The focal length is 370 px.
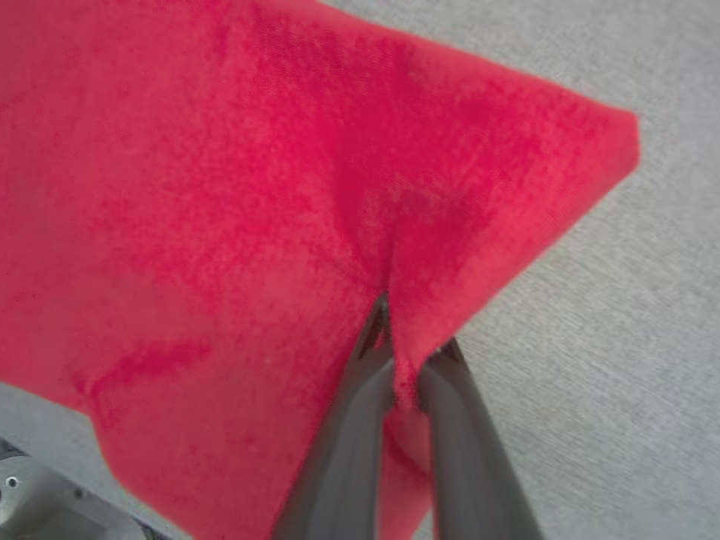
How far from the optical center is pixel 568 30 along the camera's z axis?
141mm

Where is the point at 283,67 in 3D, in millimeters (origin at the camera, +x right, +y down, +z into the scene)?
(-28, -73, 133)

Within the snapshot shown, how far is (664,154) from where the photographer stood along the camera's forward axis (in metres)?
0.140

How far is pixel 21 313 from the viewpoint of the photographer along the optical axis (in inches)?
5.42

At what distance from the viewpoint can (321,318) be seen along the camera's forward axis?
0.130m

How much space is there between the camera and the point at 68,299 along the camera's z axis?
0.445 feet

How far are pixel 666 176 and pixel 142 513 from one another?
0.255m

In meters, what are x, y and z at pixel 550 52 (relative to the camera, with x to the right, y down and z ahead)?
(0.077, -0.089, 0.140)

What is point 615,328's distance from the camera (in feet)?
0.458

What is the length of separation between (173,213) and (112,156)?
30 millimetres

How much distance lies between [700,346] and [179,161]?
22.1 centimetres

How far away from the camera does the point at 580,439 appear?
0.141 metres

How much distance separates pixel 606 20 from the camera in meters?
0.142

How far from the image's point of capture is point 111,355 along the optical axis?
135 mm

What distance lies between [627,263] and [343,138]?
12.3 centimetres

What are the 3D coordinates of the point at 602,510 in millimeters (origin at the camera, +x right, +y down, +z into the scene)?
(101, 101, 142)
